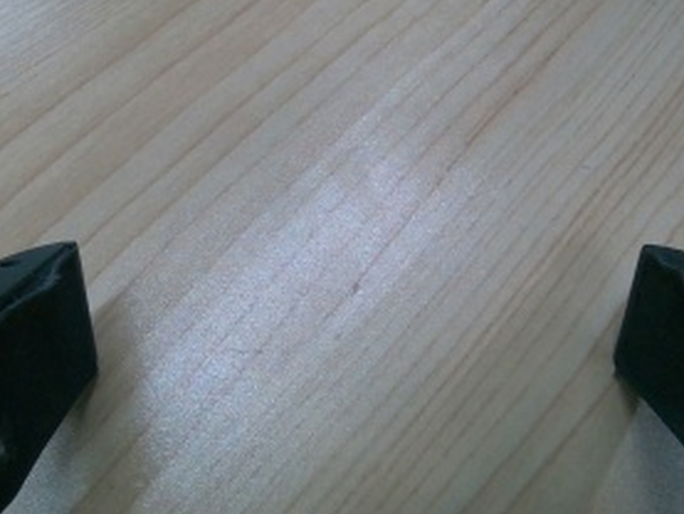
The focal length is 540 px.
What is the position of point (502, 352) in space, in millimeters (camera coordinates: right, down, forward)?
(30, 18, 100)

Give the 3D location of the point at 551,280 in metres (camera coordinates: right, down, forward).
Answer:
(0.041, 0.005, 0.106)

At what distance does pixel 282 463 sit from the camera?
0.090 metres

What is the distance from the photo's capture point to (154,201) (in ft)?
0.356

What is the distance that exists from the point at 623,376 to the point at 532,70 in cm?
7.1

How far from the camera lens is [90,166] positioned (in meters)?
0.111

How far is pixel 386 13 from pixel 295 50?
0.025 m

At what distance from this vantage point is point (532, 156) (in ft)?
0.385

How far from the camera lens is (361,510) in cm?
8.7

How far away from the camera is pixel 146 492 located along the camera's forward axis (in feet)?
0.283

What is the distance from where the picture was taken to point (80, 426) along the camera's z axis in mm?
90

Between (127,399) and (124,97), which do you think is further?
(124,97)

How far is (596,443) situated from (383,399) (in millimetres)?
38

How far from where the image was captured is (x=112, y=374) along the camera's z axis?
0.309ft

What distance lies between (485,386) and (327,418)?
2.9cm

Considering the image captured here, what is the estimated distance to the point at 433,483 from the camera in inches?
3.53

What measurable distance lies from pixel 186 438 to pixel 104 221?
0.153 feet

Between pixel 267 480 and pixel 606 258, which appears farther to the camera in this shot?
pixel 606 258

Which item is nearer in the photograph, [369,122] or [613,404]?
[613,404]

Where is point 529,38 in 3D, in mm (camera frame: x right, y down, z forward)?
(45, -52, 131)

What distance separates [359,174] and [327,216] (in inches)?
0.48
